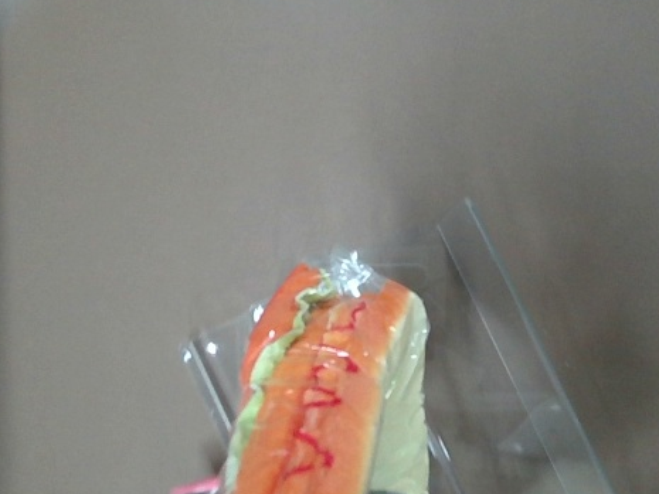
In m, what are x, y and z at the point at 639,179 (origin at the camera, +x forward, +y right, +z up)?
(0.436, 0.252, 0.055)

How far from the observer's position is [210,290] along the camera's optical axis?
0.474 meters

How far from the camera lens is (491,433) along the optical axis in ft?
1.449

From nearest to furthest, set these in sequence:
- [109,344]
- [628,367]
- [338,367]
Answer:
1. [338,367]
2. [628,367]
3. [109,344]

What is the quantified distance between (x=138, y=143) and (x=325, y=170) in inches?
6.62

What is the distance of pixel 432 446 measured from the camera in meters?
0.446

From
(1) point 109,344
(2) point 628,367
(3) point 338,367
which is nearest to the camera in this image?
(3) point 338,367

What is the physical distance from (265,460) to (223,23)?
454 millimetres

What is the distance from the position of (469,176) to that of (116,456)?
15.40 inches

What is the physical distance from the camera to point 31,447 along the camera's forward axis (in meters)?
0.488

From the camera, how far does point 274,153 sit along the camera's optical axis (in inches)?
18.66

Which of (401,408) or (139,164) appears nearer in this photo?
(401,408)

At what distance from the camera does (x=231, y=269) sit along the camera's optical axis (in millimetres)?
473

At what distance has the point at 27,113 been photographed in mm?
504

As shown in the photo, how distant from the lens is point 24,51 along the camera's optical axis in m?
0.508

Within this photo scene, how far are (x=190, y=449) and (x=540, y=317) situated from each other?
0.318 metres

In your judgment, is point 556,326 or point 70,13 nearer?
point 556,326

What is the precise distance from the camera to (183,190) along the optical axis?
482mm

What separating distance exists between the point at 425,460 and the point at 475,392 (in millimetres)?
321

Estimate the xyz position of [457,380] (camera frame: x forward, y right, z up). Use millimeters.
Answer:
(448, 107, -111)

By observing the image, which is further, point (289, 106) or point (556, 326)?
point (289, 106)

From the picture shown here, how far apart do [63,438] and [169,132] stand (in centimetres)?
28.9

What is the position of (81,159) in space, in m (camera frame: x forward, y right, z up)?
(0.496, -0.220, 0.078)
